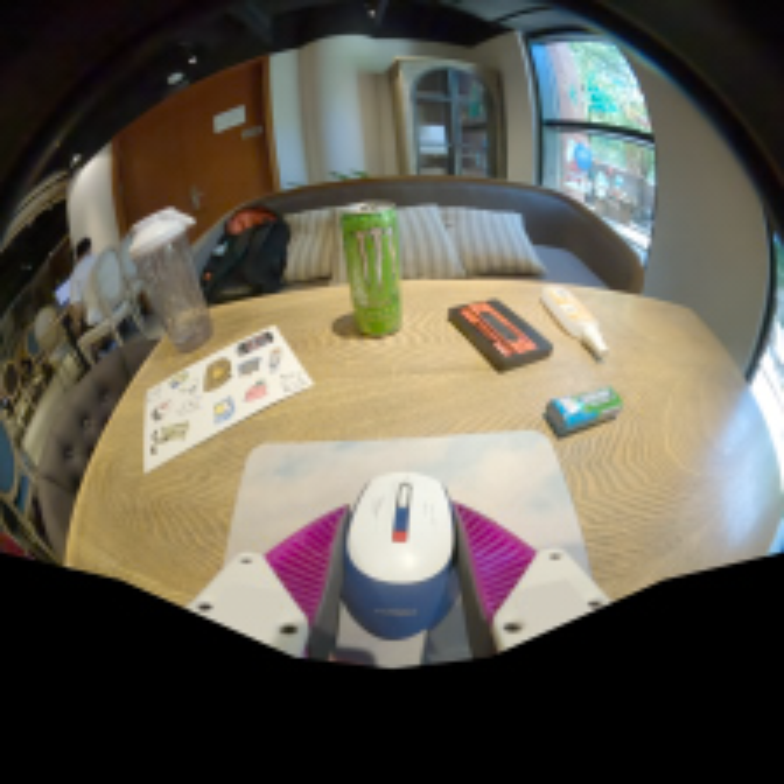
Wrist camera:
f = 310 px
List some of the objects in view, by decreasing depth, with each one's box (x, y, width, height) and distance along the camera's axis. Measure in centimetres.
1. grey sofa: [192, 175, 452, 119], 112.0 cm
2. striped cushion: [284, 206, 52, 78], 110.4 cm
3. black backpack: [200, 206, 90, 98], 101.8 cm
4. striped cushion: [332, 206, 134, 78], 100.2 cm
5. striped cushion: [441, 206, 105, 70], 99.9 cm
6. white glue bottle: [542, 287, 67, 73], 37.8 cm
7. black and red cassette tape: [448, 301, 105, 70], 33.6 cm
8. white sticker sheet: [144, 326, 168, 146], 33.0 cm
9. green drink can: [340, 203, 62, 133], 27.5 cm
10. clear plastic pitcher: [130, 206, 84, 148], 26.4 cm
11. grey mouse pad: [224, 430, 368, 238], 21.8 cm

